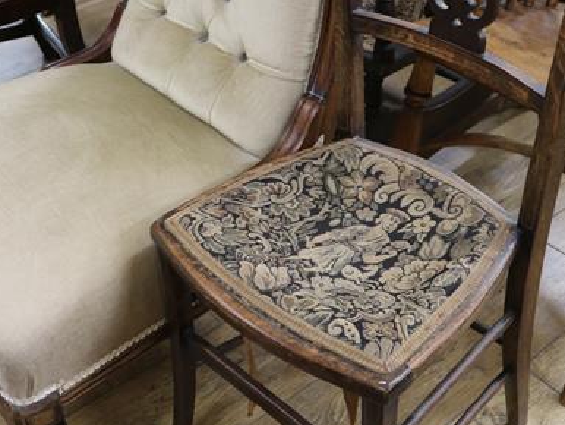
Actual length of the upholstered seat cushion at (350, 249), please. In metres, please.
0.44
